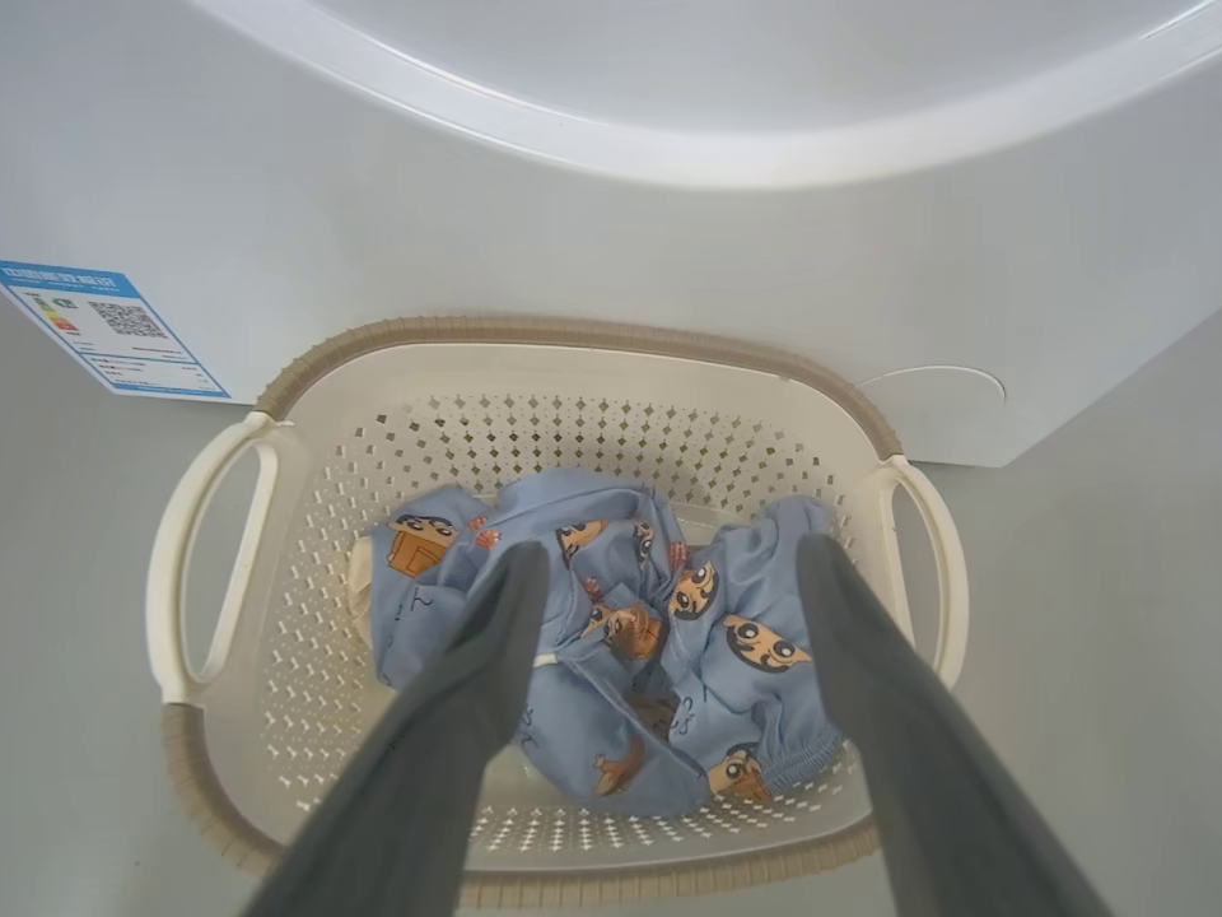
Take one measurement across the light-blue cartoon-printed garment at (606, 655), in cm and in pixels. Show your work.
Real span ≈ 15.1 cm
Endpoints: (606, 476), (606, 810)
Span in the image = 810 - 476 = 334 px
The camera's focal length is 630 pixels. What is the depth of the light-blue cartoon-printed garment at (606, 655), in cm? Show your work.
Distance from the camera = focal length × real span / span in the image = 630 × 15.1 / 334 = 28.5 cm
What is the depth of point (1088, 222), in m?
0.24
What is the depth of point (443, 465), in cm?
33.9
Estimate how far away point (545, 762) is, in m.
0.27
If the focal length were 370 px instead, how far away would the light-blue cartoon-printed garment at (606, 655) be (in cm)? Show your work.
Distance from the camera = focal length × real span / span in the image = 370 × 15.1 / 334 = 16.7 cm
